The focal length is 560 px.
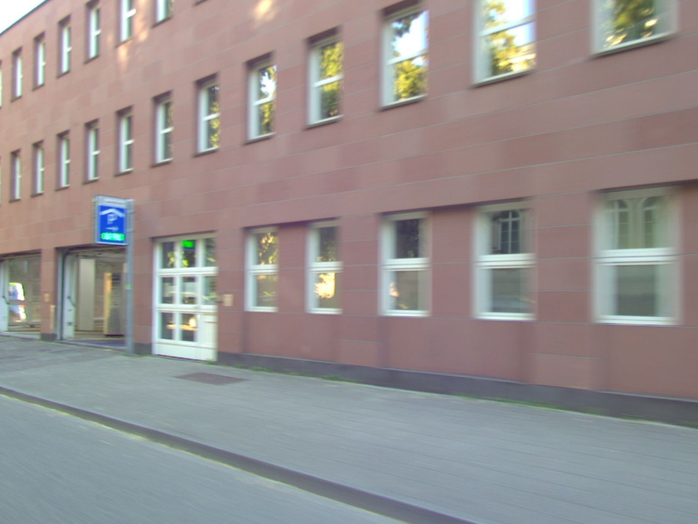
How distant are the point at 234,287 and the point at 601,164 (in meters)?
6.34

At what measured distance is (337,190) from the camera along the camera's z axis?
8.81 meters

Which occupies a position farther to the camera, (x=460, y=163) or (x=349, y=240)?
(x=349, y=240)

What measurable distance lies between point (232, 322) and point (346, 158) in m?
3.68

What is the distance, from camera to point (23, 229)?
51.6 ft

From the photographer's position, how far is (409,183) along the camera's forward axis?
8035mm

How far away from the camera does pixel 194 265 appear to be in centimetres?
1328

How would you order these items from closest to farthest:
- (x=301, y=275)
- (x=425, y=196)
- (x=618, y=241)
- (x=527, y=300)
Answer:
(x=618, y=241)
(x=527, y=300)
(x=425, y=196)
(x=301, y=275)

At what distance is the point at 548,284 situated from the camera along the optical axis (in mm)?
6804

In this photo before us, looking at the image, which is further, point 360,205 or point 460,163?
point 360,205

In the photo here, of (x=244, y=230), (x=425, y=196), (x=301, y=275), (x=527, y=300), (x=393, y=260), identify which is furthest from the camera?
(x=244, y=230)

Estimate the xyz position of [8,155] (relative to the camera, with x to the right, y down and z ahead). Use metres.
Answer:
(-10.47, -3.19, 16.63)

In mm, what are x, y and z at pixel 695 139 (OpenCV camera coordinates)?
(3604, -1235, 6046)

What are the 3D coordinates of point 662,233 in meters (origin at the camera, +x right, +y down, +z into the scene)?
(3.61, -0.31, 6.66)

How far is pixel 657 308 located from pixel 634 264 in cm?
55

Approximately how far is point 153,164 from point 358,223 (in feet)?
18.8

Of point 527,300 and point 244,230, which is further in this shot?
point 244,230

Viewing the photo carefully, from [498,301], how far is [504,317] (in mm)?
234

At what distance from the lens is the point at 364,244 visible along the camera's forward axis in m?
8.45

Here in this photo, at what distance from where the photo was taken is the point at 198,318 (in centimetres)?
1103

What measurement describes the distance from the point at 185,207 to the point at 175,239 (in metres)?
0.86

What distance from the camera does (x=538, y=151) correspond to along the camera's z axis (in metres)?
6.97

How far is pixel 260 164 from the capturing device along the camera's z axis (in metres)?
9.89
